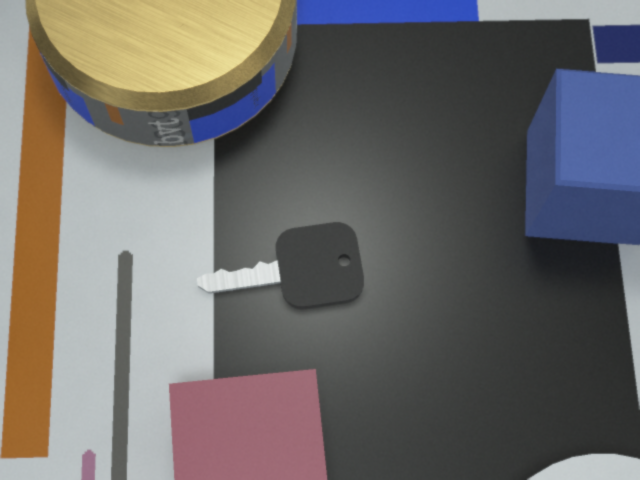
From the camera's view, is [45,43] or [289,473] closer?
[289,473]

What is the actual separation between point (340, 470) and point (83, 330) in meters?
0.090

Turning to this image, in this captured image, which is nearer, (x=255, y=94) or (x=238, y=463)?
(x=238, y=463)

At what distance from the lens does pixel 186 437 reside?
0.294 m

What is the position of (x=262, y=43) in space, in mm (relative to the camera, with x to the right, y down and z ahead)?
(-18, -60, 327)

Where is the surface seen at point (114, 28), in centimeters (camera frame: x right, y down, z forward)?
(-6.3, -6.5, 32.8)

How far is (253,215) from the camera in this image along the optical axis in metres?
0.346

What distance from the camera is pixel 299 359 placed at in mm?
330

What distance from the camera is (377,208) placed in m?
0.347

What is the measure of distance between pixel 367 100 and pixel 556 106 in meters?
0.072

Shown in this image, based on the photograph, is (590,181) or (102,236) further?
(102,236)

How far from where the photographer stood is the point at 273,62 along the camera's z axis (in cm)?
33.5

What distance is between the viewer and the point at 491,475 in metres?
0.320

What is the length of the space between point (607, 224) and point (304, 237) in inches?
3.69

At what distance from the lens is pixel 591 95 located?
31.1 cm

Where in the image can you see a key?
[303,268]

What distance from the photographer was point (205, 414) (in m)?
0.296

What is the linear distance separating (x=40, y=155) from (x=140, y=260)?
0.050 metres
